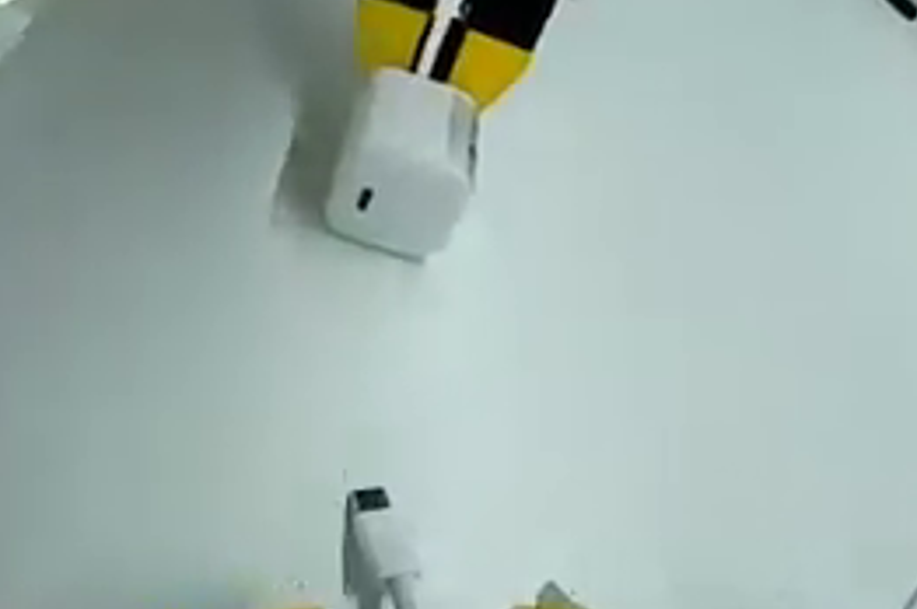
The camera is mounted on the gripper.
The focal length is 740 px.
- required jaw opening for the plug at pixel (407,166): 3.4 cm
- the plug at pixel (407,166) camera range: 18.8 cm
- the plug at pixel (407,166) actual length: 4.9 cm
